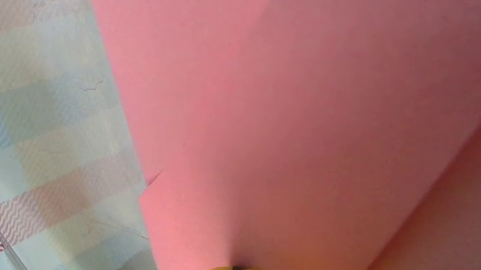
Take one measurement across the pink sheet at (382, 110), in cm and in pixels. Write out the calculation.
True size ≈ 3.2 cm
Edges: (260, 19), (449, 160)
Apparent size = √((449 - 260)² + (160 - 19)²) = 236 px
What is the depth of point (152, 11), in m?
0.077
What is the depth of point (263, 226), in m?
0.079
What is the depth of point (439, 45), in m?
0.043
